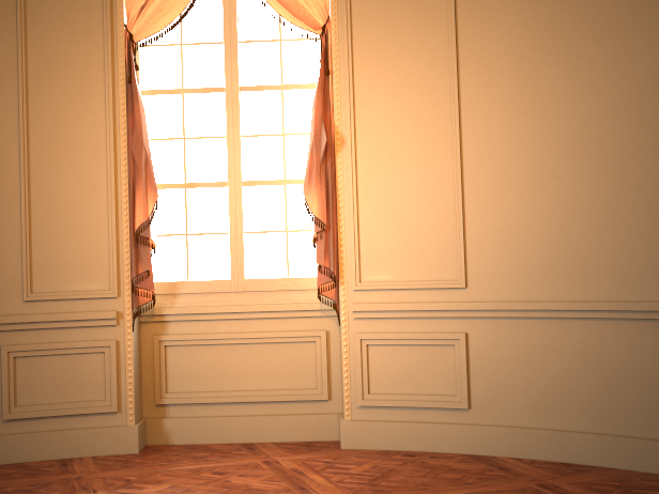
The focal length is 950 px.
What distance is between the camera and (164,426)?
611 centimetres

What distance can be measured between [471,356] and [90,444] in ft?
7.79

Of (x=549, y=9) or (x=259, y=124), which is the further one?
(x=259, y=124)

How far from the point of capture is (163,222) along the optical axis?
616cm

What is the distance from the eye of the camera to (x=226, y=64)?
242 inches

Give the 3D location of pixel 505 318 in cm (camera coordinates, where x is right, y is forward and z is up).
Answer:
(101, 552, -41)

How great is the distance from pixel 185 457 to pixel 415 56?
9.16 feet

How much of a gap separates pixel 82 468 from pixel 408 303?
213 centimetres

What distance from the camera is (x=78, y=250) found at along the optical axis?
583 centimetres

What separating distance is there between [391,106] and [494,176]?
0.78 m

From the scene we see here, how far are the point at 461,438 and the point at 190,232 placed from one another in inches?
84.3

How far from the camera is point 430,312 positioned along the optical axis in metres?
5.69

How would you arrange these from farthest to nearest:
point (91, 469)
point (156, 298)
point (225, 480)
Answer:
point (156, 298), point (91, 469), point (225, 480)

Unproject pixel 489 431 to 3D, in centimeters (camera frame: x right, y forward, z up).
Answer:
(92, 554, -106)

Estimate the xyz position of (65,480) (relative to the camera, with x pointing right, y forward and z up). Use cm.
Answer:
(-144, 516, -128)

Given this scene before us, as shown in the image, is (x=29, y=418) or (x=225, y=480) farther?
(x=29, y=418)

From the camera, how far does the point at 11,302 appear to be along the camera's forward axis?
5692 millimetres

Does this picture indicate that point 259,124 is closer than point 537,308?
No

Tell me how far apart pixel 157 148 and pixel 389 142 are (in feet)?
5.05

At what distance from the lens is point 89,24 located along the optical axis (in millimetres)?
5877

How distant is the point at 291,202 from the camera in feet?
20.2

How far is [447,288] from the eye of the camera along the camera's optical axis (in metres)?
5.68

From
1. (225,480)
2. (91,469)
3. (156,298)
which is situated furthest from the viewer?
(156,298)
